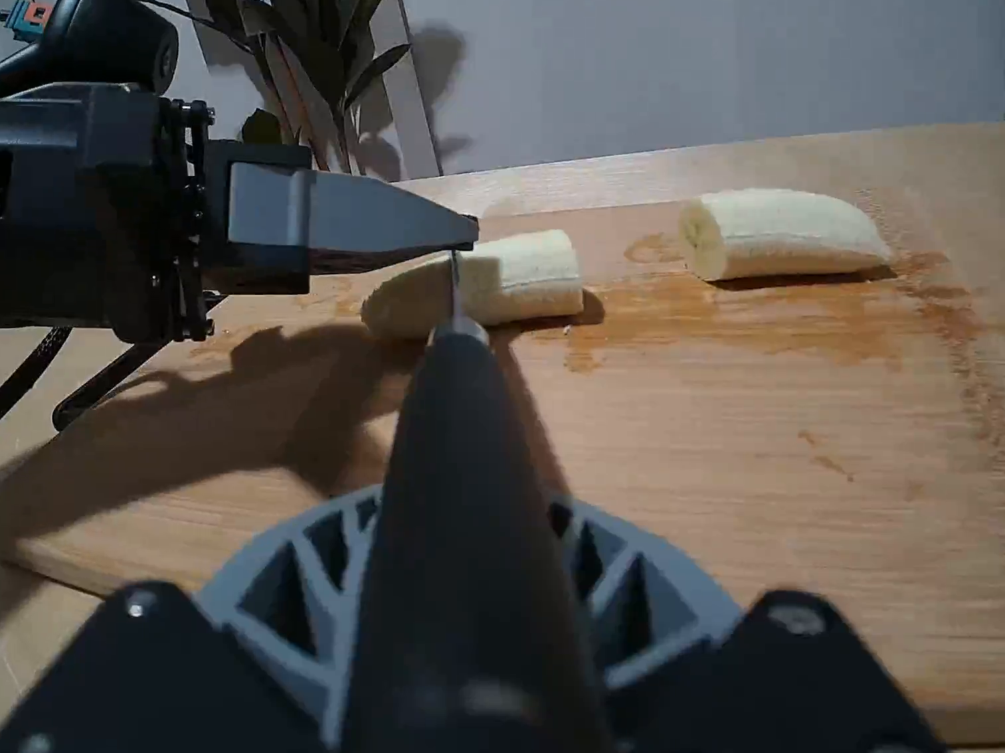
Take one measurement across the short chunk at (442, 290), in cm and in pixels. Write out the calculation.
True size: about 8.6 cm
Edges: (364, 303), (579, 269)
Apparent size = sqrt((579 - 364)^2 + (303 - 269)^2) = 218 px
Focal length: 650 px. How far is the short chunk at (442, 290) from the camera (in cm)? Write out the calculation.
Distance from the camera = focal length * true size / apparent size = 650 * 8.6 / 218 = 25.6 cm
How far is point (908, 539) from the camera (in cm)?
12.8
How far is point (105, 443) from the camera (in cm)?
24.0
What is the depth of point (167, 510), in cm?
19.5
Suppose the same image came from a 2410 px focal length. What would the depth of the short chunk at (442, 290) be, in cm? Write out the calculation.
Distance from the camera = focal length * true size / apparent size = 2410 * 8.6 / 218 = 95.1 cm
